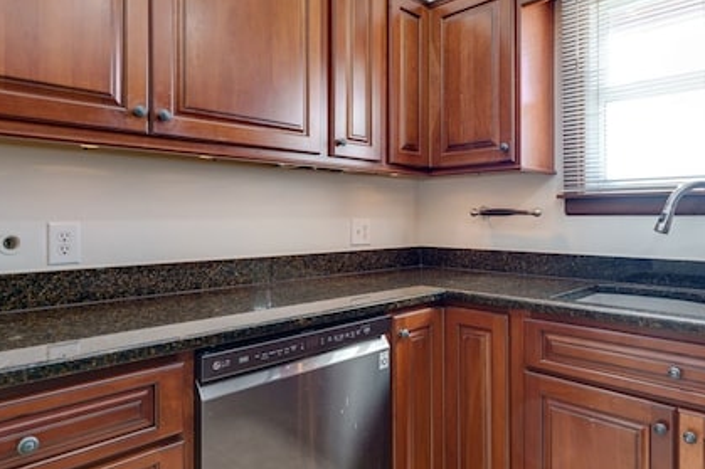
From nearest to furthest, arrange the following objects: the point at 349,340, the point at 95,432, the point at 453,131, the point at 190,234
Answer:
the point at 95,432 < the point at 349,340 < the point at 190,234 < the point at 453,131

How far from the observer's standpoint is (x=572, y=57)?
190 centimetres

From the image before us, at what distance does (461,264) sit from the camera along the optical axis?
2.30 m

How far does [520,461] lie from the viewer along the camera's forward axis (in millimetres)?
1527

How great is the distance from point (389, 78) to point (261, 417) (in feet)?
4.44

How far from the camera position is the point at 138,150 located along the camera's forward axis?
4.49ft

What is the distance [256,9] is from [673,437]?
170 cm

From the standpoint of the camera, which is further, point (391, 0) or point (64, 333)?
point (391, 0)

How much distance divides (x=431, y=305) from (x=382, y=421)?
0.41 metres

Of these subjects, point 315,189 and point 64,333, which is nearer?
point 64,333

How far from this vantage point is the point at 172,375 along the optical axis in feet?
3.62

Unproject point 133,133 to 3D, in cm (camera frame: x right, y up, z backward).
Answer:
(-58, 27, -131)

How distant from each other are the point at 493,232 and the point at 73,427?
1.73 metres

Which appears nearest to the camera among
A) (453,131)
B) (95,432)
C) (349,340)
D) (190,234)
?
(95,432)

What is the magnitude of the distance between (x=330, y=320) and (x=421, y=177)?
1.11 m

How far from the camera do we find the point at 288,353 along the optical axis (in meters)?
1.28

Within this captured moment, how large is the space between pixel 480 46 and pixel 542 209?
2.42ft

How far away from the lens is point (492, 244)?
86.0 inches

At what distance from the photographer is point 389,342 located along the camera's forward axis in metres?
1.53

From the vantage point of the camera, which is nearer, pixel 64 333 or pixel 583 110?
pixel 64 333

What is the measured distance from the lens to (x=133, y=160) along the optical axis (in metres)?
1.57

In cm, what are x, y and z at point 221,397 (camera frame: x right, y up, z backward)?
(-30, -38, -116)

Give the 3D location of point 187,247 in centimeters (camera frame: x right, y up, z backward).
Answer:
(-56, -4, -170)
